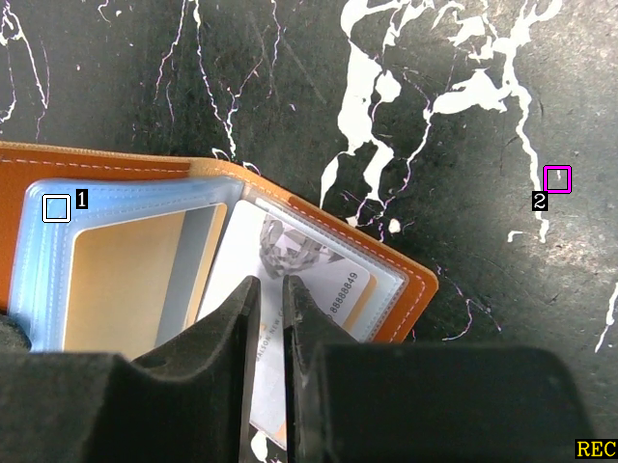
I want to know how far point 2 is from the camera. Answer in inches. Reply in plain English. Close to 4.7 in.
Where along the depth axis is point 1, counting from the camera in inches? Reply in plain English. The depth is 3.9 in.
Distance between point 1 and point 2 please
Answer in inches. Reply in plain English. My estimate is 5.2 in.
